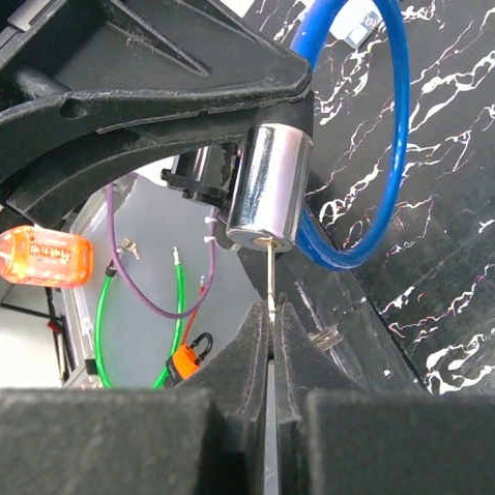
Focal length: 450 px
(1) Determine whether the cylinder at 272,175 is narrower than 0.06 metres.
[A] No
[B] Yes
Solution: [B] Yes
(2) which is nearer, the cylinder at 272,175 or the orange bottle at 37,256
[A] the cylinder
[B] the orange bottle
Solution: [A] the cylinder
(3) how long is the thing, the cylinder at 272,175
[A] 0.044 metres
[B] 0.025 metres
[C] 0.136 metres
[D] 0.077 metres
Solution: [A] 0.044 metres
